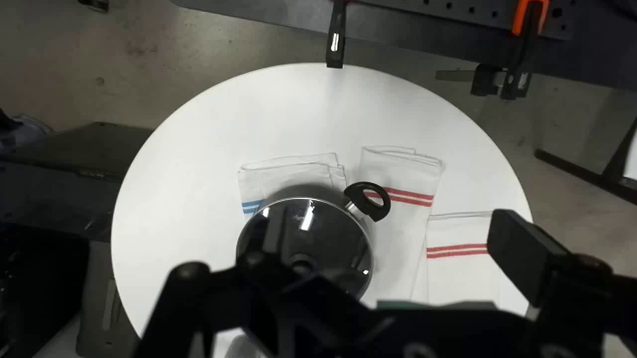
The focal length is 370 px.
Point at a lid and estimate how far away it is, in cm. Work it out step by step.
Pixel: (323, 238)
Opposite edges: (249, 220), (372, 258)
Apparent span = √((372 - 249)² + (258 - 220)²) = 129 px
Actual span ≈ 24.1 cm
Depth = focal length × actual span / apparent span = 370 × 24.1 / 129 = 69.1 cm
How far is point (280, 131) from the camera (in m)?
0.71
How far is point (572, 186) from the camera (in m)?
1.62
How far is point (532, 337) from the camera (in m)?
0.08
